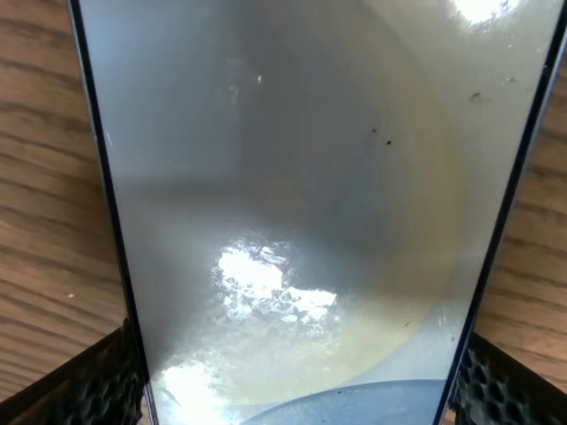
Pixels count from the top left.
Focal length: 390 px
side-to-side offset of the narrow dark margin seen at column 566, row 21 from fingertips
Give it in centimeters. right 4cm
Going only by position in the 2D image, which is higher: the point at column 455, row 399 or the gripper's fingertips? the gripper's fingertips
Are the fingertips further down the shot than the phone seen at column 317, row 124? yes
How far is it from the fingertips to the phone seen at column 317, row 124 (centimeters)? 6cm
